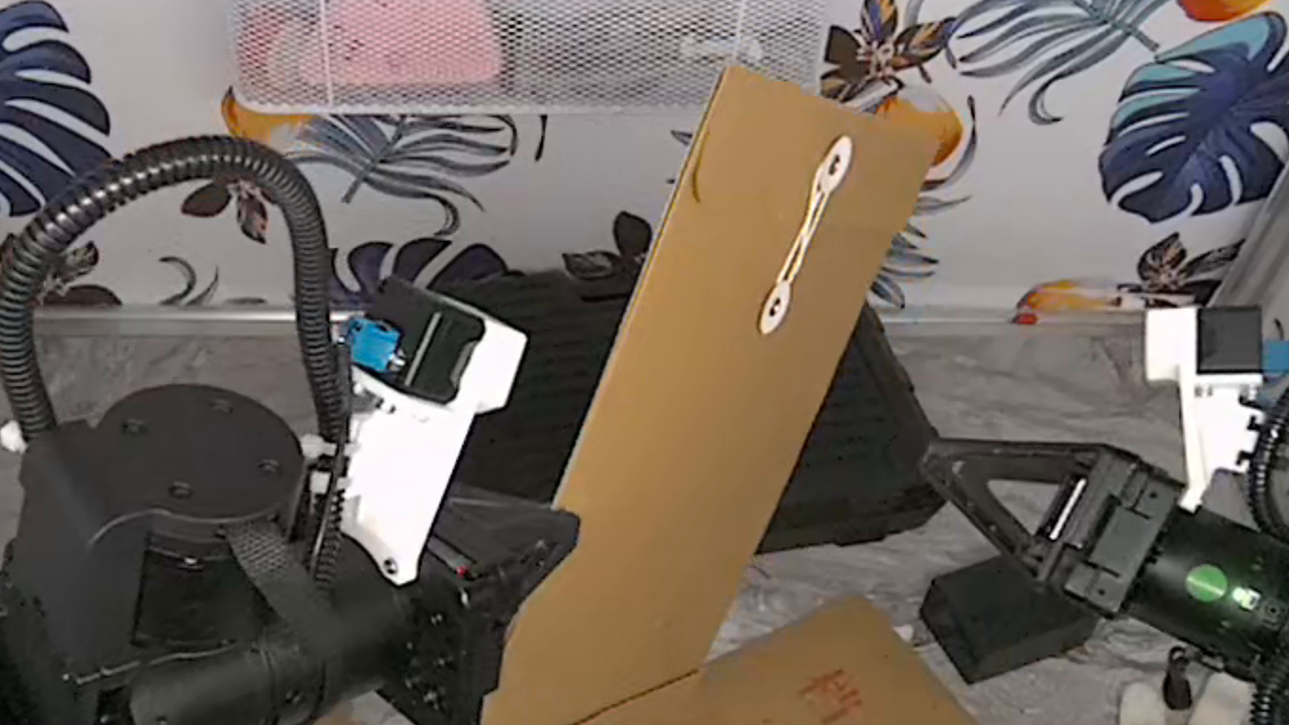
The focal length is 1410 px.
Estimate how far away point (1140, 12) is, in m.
1.044
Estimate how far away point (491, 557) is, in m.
0.466
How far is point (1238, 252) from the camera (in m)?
1.213
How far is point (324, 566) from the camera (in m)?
0.459
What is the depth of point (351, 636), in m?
0.452
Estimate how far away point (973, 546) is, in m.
1.094
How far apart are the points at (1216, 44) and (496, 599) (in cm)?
89.6
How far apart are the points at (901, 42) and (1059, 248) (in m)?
0.282
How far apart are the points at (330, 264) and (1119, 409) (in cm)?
68.6
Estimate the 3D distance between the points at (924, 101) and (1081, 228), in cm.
22.0
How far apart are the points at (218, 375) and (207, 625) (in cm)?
83.7
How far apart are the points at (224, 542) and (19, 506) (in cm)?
5.8
